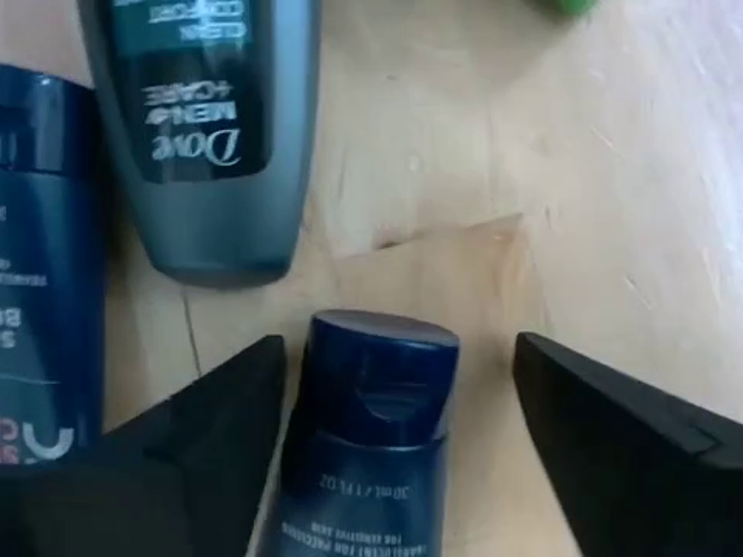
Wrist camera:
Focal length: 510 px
- If the grey Dove bottle located at (x=203, y=124) and the Shave Butter tube swapped places, on which side of the Shave Butter tube would the grey Dove bottle located at (x=203, y=124) then be in the image, left or right?
- left
- Which side of the Shave Butter tube do I nudge, right or left, so it ends up farther from the middle of the image?
- right
- Treating the image as a 2D array with row 0 at the bottom, is the grey Dove bottle located at (x=203, y=124) in a lower-numbered row than the Shave Butter tube?
- no
- If I pad the canvas so the grey Dove bottle located at (x=203, y=124) ends up centred, which side needs the extra padding, left or right?
- left
- Would a line sliding down from the top of the photo reach the Shave Butter tube before the grey Dove bottle located at (x=203, y=124)?
- no
